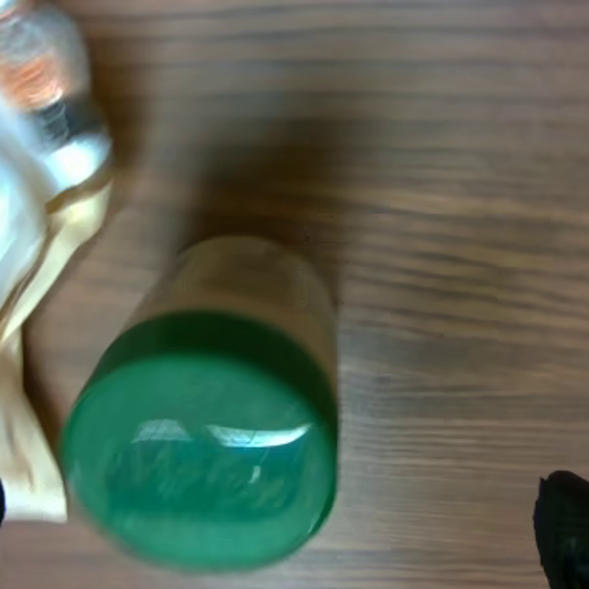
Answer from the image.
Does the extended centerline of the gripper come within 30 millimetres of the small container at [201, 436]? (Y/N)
Y
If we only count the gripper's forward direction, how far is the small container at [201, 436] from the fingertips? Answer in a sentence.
Counting only the direction the gripper points, the small container at [201, 436] is ahead of the jaw tips by 1.3 centimetres.
